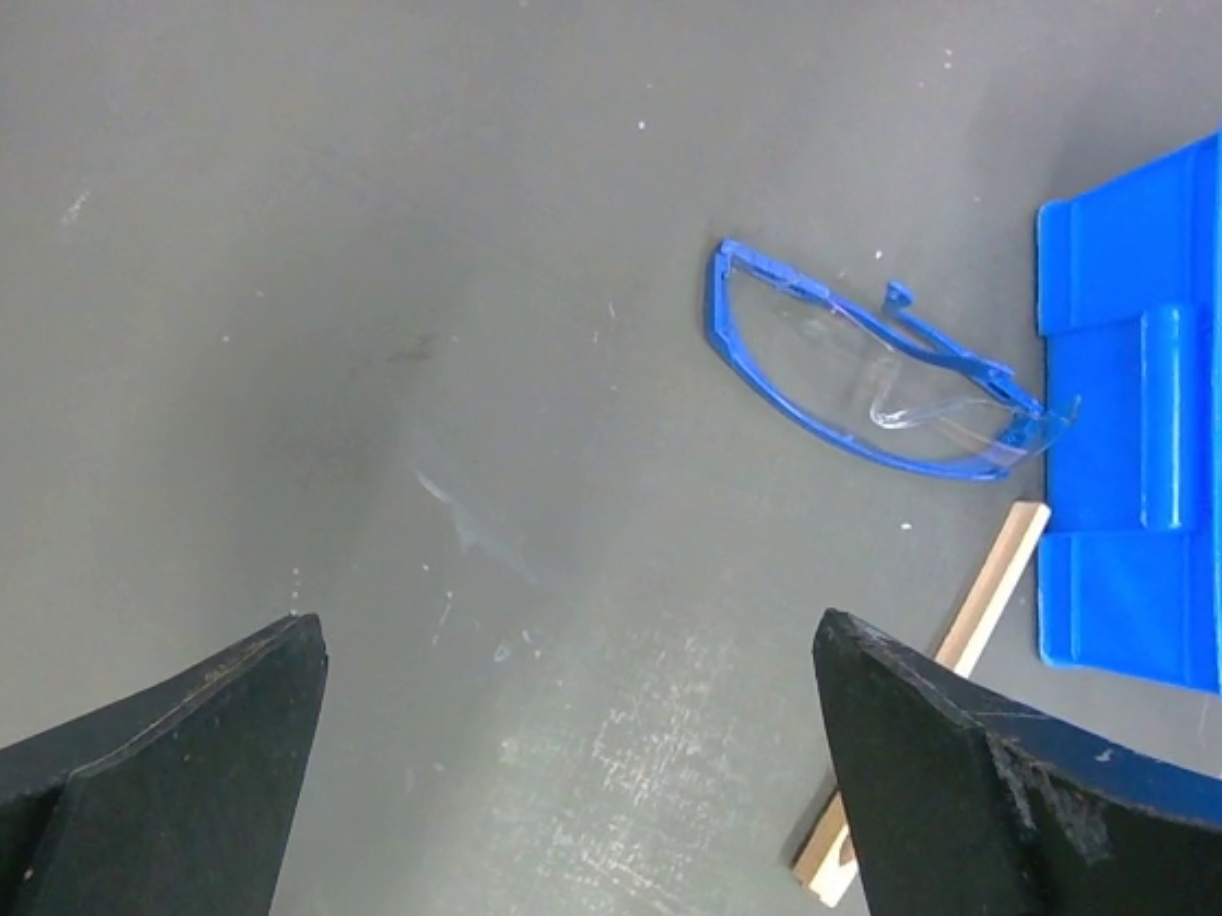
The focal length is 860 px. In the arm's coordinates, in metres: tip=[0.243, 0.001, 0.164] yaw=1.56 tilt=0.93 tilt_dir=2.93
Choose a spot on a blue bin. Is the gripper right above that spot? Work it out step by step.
Blue bin: pixel (1144, 256)
Spot straight below the gripper: (456, 597)
Gap right in the picture ≈ 0.233 m
Gap up in the picture ≈ 0.119 m
Picture right, in the arm's axes = (cos(yaw), sin(yaw)) = (cos(1.56), sin(1.56)) = (0.011, 1.000)
Picture up, in the arm's axes = (-sin(yaw), cos(yaw)) = (-1.000, 0.011)
Move = gap right · picture right + gap up · picture up = 0.233 · (0.011, 1.000) + 0.119 · (-1.000, 0.011) = (-0.116, 0.234) m
Goal = tip + move = (0.243, 0.001) + (-0.116, 0.234) = (0.127, 0.235) m
Distance to move = √((-0.116)² + 0.234²) = 0.261 m
Lined up (within 0.02 m)? 0.261 ≥ 0.02, so no
